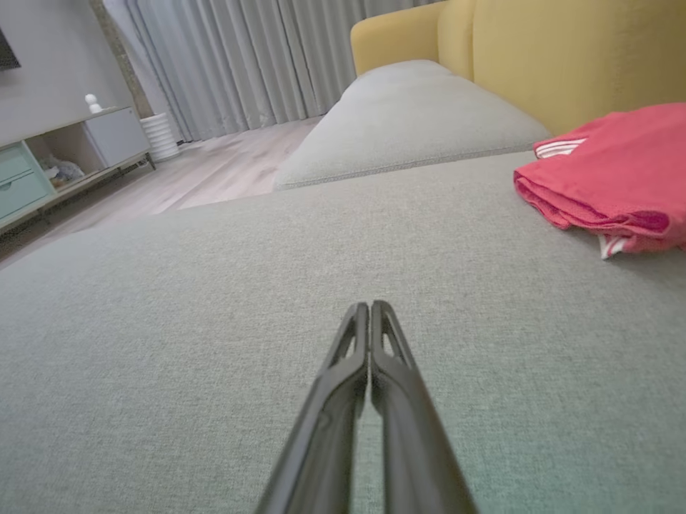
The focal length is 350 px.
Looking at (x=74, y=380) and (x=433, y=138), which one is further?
(x=433, y=138)

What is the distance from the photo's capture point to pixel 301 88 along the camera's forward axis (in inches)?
140.17

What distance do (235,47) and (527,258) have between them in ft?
12.902

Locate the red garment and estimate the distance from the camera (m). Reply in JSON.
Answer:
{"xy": [679, 175], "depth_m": 0.204}

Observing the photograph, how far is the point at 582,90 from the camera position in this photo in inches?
22.23

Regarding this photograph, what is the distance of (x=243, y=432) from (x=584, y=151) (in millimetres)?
317

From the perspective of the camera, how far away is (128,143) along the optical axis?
275.2 cm

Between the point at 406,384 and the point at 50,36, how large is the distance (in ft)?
11.937

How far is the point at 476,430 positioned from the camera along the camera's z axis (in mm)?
151

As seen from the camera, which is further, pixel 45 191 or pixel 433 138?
pixel 45 191

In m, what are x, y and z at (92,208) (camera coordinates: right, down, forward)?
(-1.596, -0.309, 2.355)

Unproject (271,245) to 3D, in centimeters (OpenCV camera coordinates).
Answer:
(-6.4, -1.0, 32.6)

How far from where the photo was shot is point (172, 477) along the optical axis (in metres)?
0.172

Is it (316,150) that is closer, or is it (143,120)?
(316,150)

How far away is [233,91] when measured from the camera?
11.975 ft

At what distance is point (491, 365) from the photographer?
0.567 feet

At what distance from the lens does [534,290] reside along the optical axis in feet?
0.672

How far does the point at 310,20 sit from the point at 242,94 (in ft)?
3.076
